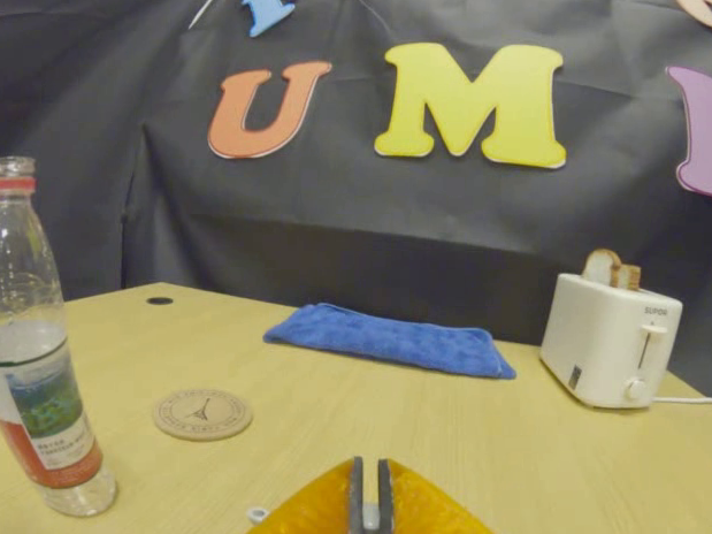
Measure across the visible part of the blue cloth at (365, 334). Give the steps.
True span ≈ 34.8 cm
Opposite edges: (284, 321), (502, 356)
Span in pixels = sqrt((502 - 284)^2 + (356 - 321)^2) = 221 px
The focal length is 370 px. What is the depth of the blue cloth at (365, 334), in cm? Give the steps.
Depth = focal length * true span / span in pixels = 370 * 34.8 / 221 = 58.3 cm
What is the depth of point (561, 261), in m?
0.568
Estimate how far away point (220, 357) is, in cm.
44.0
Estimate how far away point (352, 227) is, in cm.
68.2
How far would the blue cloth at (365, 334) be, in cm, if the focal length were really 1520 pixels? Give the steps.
Depth = focal length * true span / span in pixels = 1520 * 34.8 / 221 = 239.3 cm
